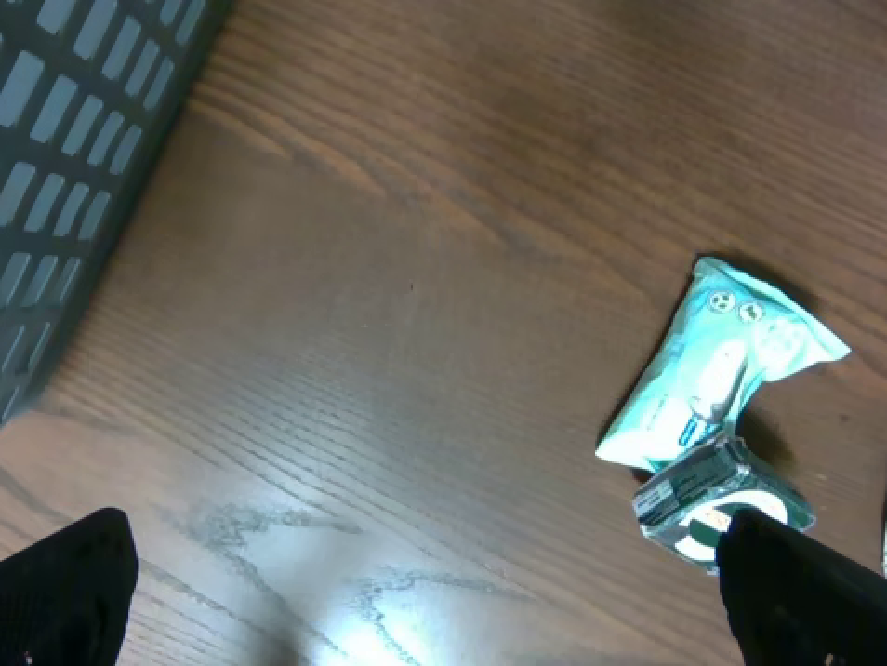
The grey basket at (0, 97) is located 8 inches from the end effector's fingertips.
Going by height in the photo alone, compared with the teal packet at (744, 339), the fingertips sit lower.
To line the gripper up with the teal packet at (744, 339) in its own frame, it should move 7 inches right and 3 inches down.
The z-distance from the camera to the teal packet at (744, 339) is 12 inches.
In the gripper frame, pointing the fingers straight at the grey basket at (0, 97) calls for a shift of 5 inches left and 2 inches up.
